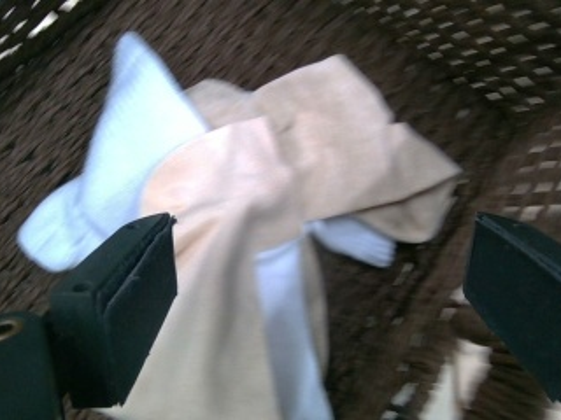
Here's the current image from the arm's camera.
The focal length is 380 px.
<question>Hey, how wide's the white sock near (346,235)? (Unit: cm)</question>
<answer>1.9 cm</answer>
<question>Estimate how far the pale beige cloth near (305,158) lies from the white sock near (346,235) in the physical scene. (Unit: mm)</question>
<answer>46 mm</answer>
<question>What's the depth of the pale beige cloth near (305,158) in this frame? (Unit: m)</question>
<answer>0.202 m</answer>
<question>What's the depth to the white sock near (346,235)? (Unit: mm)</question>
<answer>202 mm</answer>
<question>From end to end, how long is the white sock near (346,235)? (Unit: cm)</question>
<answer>4.8 cm</answer>
